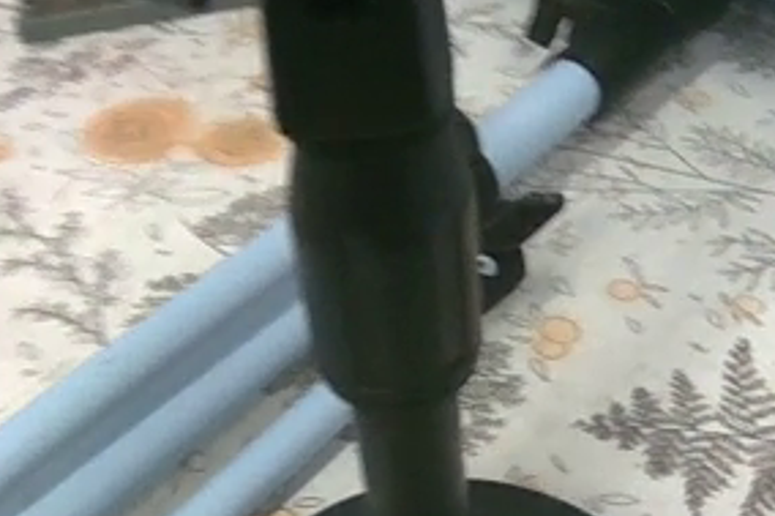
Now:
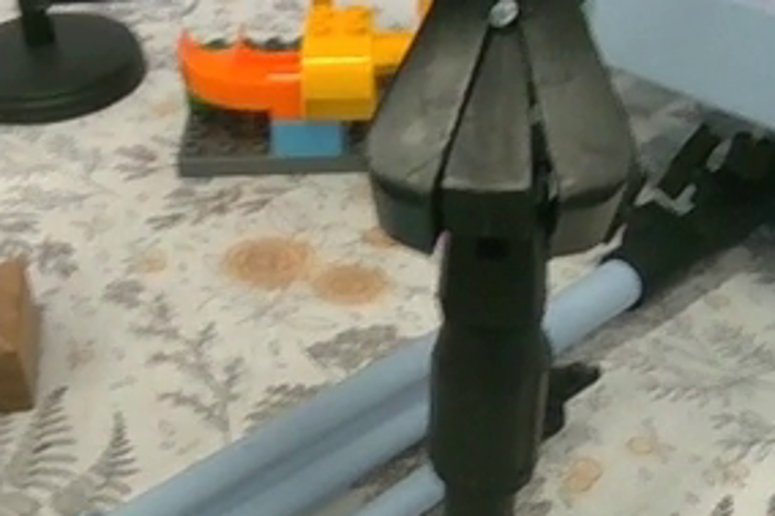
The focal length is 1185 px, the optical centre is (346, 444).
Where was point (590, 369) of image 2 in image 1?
[547, 202]
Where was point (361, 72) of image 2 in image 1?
out of view
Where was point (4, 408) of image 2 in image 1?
out of view
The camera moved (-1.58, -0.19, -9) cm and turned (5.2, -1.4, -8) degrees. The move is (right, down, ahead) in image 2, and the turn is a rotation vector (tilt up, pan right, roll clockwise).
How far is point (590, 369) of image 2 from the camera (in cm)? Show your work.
Same point in image 1: (547, 202)
Lens distortion: small
With the camera's turn undone = (547, 202) rotated by (-5.2, 1.4, 8) degrees = (598, 343)
Disparity in y = 343 - 369 = -26 px
Pixels from centre = 343 - 444 = -101 px
Depth = (focal length * move down - pixels from centre * move ahead) / disparity = (1185 * (-0.19) - (-101) * (-9)) / (-26) = (-225.15 - 909) / (-26) = -1134.15 / (-26) = 43.6 cm
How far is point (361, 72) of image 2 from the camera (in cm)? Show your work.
Same point in image 1: out of view, so can't triangulate
Depth ~ 51.8 cm
